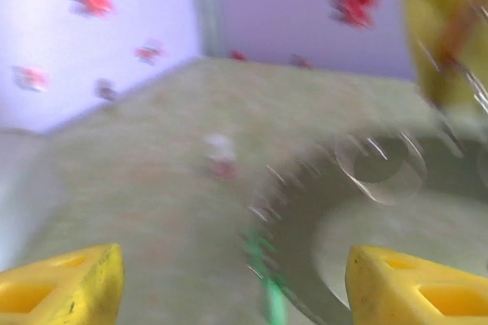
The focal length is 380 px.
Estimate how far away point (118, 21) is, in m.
0.734
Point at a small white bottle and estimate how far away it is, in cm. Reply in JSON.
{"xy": [222, 155], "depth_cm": 45.1}
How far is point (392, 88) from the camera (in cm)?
64.2
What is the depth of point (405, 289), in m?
0.068
